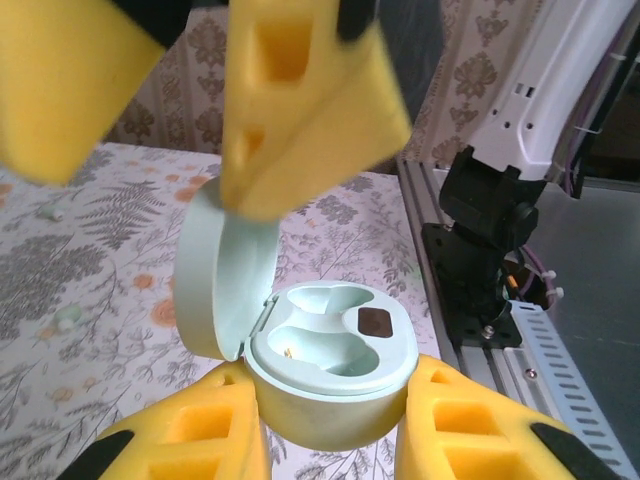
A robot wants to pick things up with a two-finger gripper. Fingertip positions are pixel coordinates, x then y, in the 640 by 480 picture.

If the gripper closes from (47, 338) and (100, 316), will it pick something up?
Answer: No

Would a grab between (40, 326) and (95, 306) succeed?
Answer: Yes

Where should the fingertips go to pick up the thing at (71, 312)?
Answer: [[43, 329], [95, 307]]

